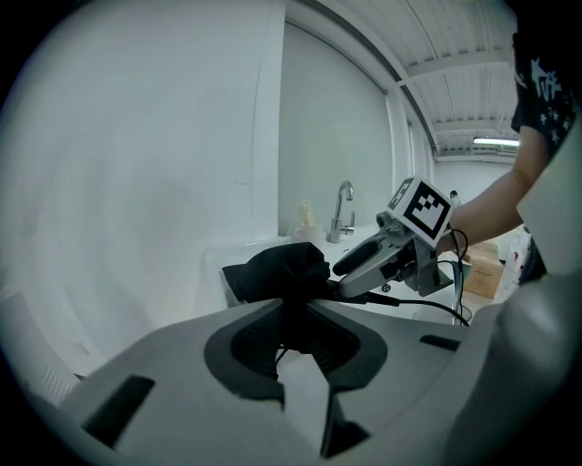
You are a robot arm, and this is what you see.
(1) Which is closer to the camera if you compare the surface at (199,288) and the surface at (194,157)? Use a full sentence.
Solution: Between the surface at (199,288) and the surface at (194,157), the one more in the foreground is the surface at (194,157).
(2) Tell me the distance from the camera to the surface at (204,167). [m] Answer in a sentence.
Solution: The distance between the camera and the surface at (204,167) comes out to 0.340 m.
(3) From this vantage point, how far off is the surface at (336,139) in m? Use a full sentence.
Solution: Looking through the camera, the surface at (336,139) is about 0.775 m away.
(4) How far back from the lens is the surface at (366,179) in m? Use a full sentence.
Solution: Relative to the camera, the surface at (366,179) sits at a depth of 1.011 m.
